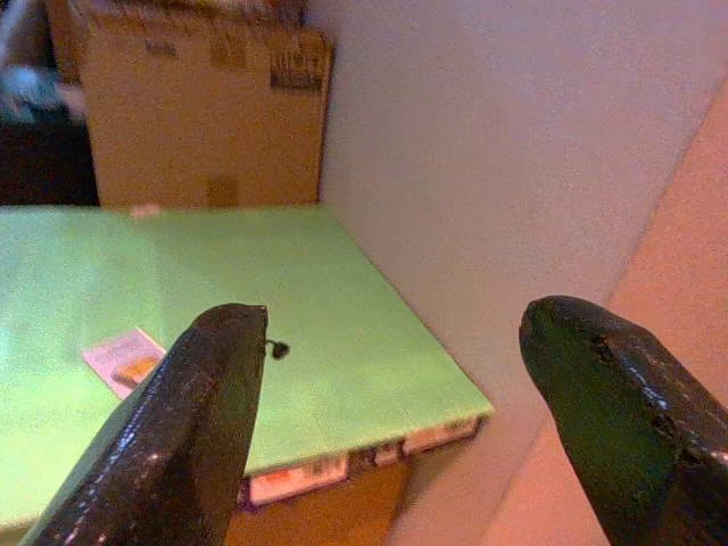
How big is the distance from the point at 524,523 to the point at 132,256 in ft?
1.840

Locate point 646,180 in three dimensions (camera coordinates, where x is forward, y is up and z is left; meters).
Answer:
(0.301, 0.058, -0.187)

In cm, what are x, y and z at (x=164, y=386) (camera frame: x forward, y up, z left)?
(6.5, -1.7, 2.8)

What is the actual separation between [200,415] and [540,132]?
377 mm

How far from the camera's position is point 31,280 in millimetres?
498

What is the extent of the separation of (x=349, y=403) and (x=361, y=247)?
1.020ft

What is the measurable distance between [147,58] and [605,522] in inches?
27.01

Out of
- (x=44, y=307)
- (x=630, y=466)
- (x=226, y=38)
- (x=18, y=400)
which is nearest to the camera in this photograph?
(x=630, y=466)

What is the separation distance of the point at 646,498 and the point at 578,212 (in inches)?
12.54

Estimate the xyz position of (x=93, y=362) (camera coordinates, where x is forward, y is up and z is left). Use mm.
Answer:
(405, -83, 238)

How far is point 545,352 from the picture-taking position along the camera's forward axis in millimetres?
93

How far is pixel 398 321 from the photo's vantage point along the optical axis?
0.543 m

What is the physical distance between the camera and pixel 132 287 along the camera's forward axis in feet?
1.687

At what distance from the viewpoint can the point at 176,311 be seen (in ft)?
1.605

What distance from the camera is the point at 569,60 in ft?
1.130

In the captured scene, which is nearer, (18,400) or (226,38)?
(18,400)

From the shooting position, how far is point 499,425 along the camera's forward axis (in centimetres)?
44.3

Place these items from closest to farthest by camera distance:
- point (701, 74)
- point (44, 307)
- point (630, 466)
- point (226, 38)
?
point (630, 466) < point (701, 74) < point (44, 307) < point (226, 38)

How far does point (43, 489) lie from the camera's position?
310 millimetres

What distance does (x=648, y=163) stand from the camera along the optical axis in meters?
0.298

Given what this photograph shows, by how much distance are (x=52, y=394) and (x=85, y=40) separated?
1.432 feet

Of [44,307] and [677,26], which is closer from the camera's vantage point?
[677,26]
